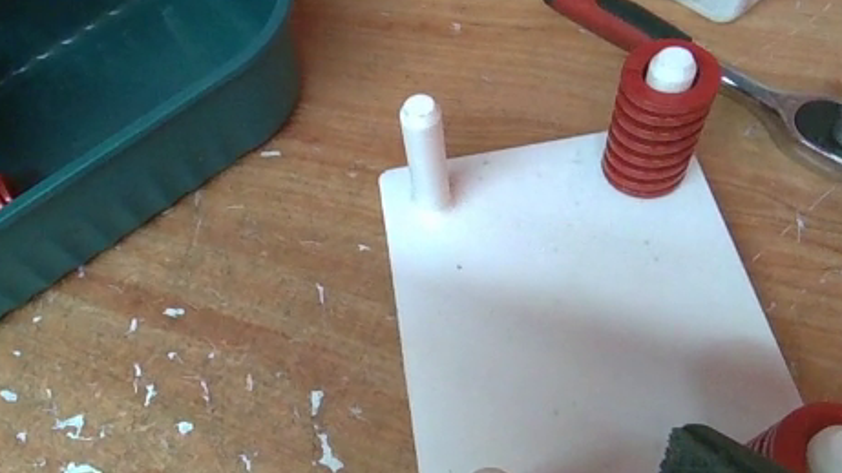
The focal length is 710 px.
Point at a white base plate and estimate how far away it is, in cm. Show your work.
Pixel: (585, 320)
Edges: (408, 392), (775, 342)
Span in the image = sqrt((775 - 408)^2 + (392 - 342)^2) = 370 px
True span: about 12.0 cm
Depth = focal length * true span / span in the image = 710 * 12.0 / 370 = 23.0 cm
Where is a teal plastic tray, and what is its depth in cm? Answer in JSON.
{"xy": [101, 61], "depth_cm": 38.1}
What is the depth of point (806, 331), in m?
0.240
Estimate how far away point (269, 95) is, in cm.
30.2
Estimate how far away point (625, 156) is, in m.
0.248
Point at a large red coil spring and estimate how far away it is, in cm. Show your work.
Pixel: (654, 134)
Edges: (616, 101), (701, 134)
Span in the image = sqrt((701 - 616)^2 + (134 - 101)^2) = 91 px
True span: about 2.9 cm
Depth = focal length * true span / span in the image = 710 * 2.9 / 91 = 22.6 cm
